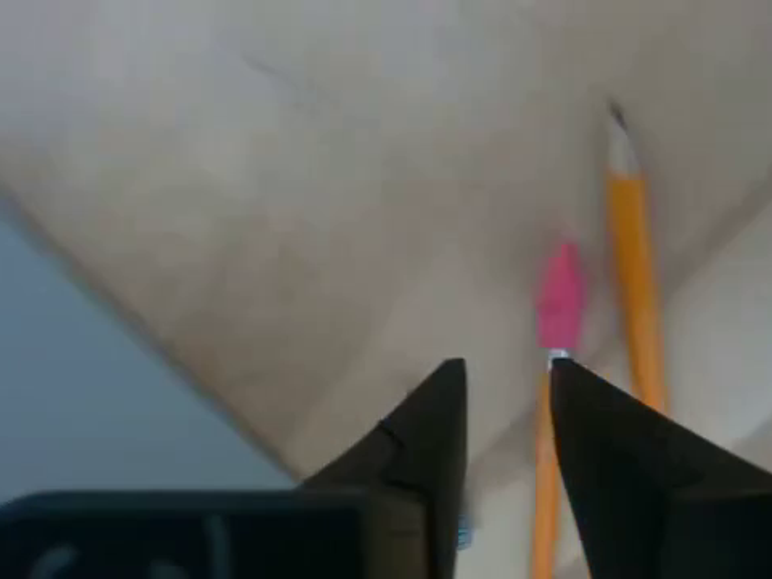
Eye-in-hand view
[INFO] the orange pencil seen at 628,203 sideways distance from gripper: right: 2.6 cm
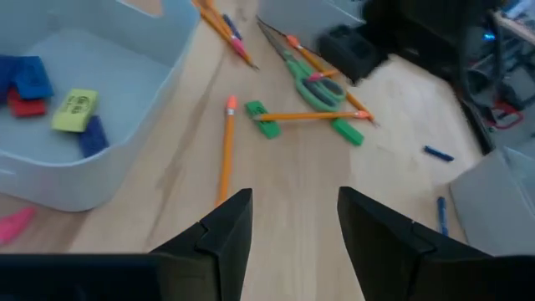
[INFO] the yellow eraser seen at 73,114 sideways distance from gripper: left: 16.6 cm
